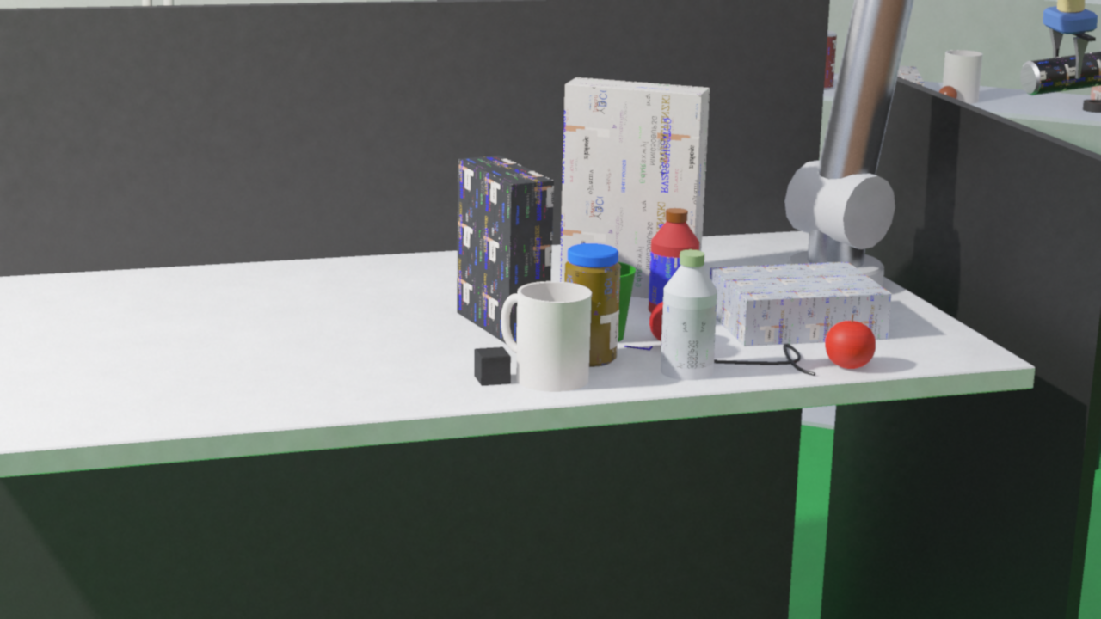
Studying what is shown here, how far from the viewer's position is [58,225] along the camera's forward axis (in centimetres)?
271.1

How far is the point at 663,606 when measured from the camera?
10.456 ft

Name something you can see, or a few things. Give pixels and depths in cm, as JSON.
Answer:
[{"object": "mug", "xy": [550, 335], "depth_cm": 228.7}, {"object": "box", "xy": [631, 166], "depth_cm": 264.0}]

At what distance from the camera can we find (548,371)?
7.546 feet

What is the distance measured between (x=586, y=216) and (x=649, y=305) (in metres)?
0.160

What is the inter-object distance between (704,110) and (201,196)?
2.384 feet

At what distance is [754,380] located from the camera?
2.366 meters

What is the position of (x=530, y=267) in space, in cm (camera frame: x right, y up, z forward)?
(-2.6, 5.3, 245.3)

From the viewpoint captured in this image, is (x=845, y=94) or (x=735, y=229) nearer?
(x=845, y=94)

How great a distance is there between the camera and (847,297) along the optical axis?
2.505m

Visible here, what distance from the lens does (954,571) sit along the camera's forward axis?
2846 mm

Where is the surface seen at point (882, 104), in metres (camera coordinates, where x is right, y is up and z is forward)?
(0.460, 0.284, 2.684)

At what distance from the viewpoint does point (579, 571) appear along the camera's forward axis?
3.120 m

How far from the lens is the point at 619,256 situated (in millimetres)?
2681

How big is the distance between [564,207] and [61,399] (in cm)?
77.4

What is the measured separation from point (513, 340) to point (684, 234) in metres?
0.288

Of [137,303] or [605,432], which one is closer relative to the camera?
[137,303]

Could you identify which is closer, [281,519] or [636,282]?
[636,282]
